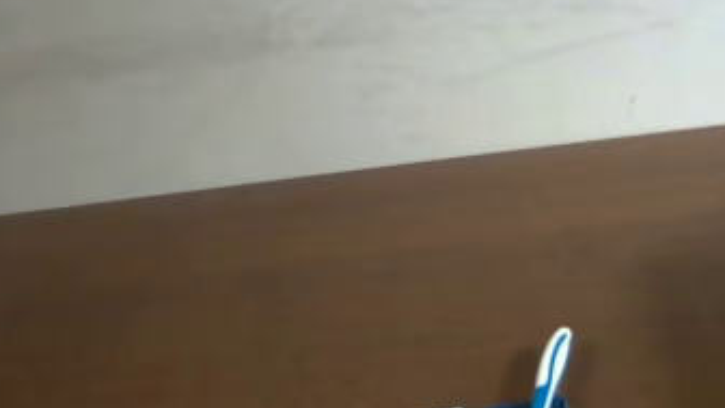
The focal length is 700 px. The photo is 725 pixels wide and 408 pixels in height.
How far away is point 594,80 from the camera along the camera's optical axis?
582 millimetres

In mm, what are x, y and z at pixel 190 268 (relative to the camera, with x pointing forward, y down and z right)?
(529, 49, -126)

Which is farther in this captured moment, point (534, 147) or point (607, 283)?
point (534, 147)

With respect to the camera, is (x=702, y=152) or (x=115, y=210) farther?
(x=115, y=210)

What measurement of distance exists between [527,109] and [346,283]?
9.43 inches

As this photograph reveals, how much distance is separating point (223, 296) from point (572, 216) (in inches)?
9.93

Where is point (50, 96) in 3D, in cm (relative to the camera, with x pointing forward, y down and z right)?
(63.4, -9.2, -26.8)

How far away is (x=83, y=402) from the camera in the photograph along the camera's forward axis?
408 millimetres

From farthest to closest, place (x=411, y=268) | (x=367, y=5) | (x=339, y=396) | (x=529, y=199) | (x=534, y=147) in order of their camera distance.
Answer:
(x=534, y=147) > (x=367, y=5) > (x=529, y=199) > (x=411, y=268) > (x=339, y=396)

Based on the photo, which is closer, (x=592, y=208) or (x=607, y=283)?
(x=607, y=283)

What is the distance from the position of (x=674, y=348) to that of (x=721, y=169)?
8.79 inches

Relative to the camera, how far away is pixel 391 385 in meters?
0.370

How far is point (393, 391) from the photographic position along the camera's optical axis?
36.6cm

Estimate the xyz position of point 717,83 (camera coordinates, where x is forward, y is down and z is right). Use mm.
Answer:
(572, -102, 298)

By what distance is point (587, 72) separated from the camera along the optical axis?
0.580 metres

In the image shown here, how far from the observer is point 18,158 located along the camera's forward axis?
0.664 m

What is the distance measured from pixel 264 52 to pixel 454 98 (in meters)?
0.163

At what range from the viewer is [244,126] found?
629 millimetres

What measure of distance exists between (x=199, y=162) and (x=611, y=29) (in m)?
0.373

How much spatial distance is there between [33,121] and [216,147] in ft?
0.532

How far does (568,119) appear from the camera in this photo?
0.599 m

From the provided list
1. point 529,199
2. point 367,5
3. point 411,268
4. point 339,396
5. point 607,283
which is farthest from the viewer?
point 367,5

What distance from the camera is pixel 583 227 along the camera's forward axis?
0.478 metres
